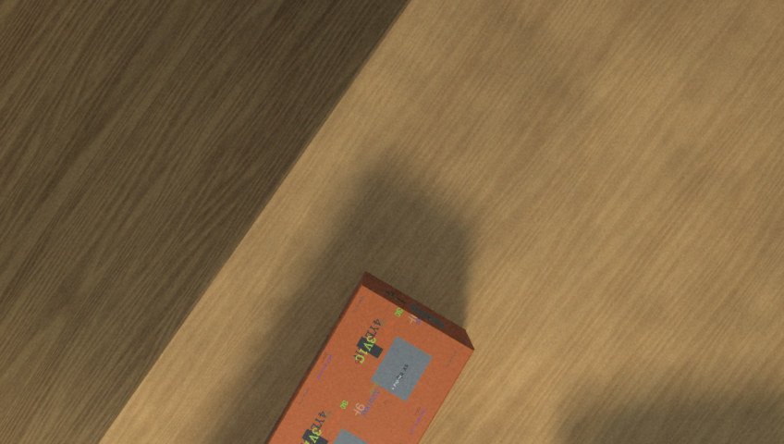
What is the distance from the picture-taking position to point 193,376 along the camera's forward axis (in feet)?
1.84

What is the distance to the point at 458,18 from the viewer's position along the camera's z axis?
0.55 meters

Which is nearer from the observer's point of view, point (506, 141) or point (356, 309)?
point (356, 309)

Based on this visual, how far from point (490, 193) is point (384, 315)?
0.361 feet

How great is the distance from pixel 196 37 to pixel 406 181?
3.066ft

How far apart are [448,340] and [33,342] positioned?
110.0 centimetres

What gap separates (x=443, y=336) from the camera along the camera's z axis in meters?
0.49

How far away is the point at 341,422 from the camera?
0.49m

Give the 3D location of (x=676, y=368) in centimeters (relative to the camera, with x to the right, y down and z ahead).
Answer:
(16.8, 8.6, 55.9)

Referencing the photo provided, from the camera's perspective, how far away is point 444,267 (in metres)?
0.56

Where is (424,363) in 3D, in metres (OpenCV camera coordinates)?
(0.017, 0.073, 0.492)

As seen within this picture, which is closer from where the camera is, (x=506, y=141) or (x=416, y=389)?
(x=416, y=389)

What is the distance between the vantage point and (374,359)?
1.613 ft

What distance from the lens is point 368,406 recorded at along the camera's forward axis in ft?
1.62

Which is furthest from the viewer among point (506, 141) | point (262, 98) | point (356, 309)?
point (262, 98)

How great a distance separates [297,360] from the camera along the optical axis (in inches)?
22.01

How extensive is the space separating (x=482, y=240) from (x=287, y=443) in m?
0.16

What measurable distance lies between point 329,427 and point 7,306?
1077 millimetres

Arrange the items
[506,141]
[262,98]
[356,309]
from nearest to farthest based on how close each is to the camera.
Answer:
[356,309]
[506,141]
[262,98]

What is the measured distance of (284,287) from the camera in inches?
21.93

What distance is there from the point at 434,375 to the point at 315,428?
0.07m

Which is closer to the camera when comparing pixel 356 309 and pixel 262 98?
pixel 356 309

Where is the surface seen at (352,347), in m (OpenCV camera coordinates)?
(-0.020, 0.065, 0.491)
